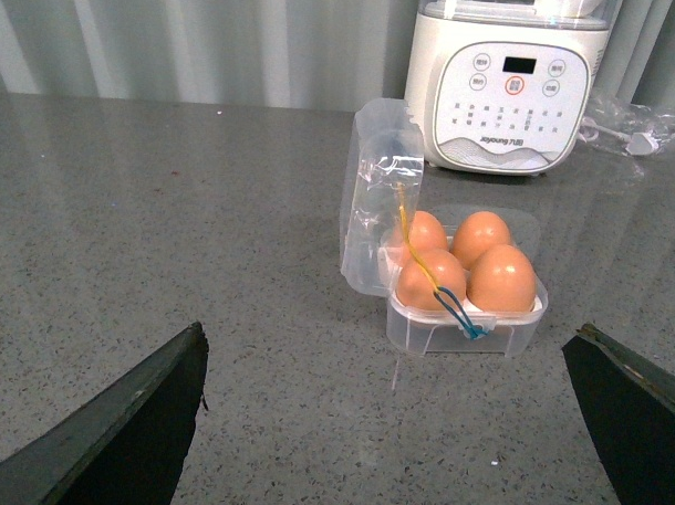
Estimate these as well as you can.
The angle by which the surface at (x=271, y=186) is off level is 0°.
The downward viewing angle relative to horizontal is 33°.
